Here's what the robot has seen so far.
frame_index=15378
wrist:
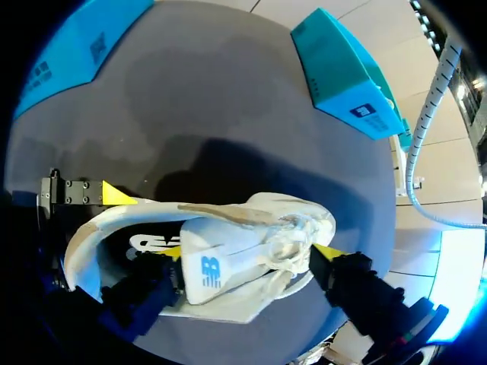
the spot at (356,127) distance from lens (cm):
36.5
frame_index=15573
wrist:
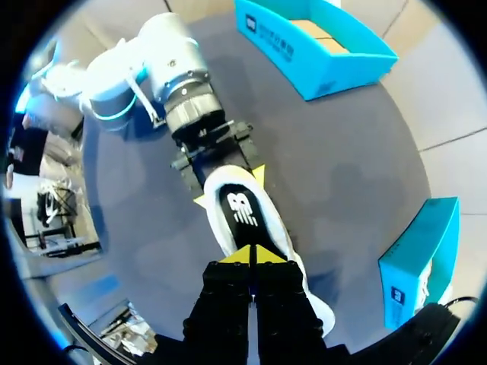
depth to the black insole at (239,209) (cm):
23.7
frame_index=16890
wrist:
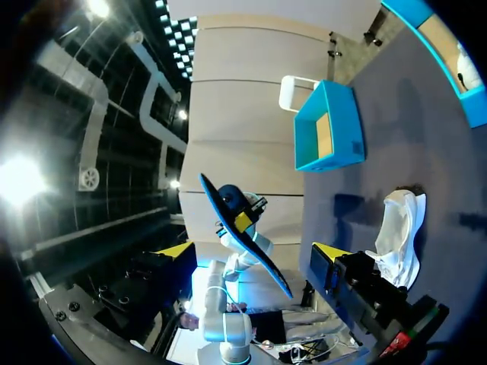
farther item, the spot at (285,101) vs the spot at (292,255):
spot at (292,255)
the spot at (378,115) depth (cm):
35.4
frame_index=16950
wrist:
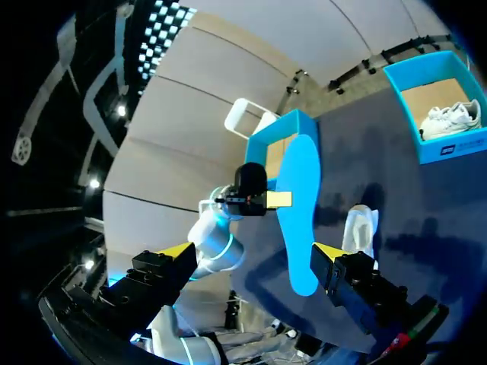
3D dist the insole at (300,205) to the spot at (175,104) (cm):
195.4
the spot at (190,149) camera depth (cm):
181.6
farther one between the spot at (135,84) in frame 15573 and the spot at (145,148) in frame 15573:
spot at (145,148) in frame 15573
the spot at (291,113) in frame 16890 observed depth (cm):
189.6
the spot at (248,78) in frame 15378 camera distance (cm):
22.0
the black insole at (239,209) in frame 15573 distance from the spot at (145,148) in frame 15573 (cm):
25.5
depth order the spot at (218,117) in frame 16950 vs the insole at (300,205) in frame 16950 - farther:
spot at (218,117) in frame 16950
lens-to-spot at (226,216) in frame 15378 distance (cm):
9.3
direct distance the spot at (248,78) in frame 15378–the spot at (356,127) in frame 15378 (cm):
33.2
